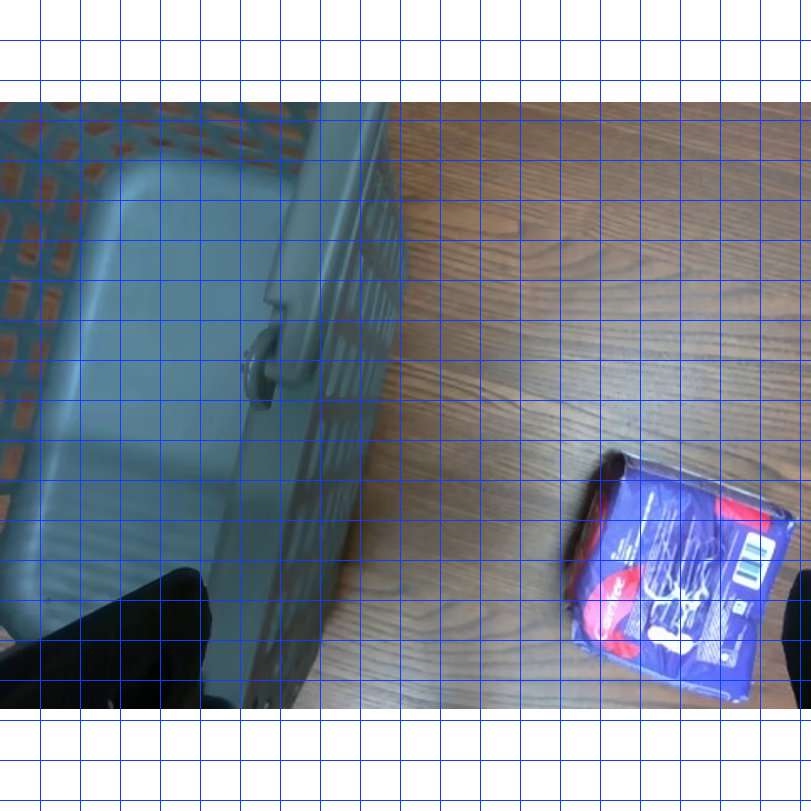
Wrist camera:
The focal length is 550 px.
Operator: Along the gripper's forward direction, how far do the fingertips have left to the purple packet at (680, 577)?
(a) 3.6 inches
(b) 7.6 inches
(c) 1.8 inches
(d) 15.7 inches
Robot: b
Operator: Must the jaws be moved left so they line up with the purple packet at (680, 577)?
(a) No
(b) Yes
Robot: a
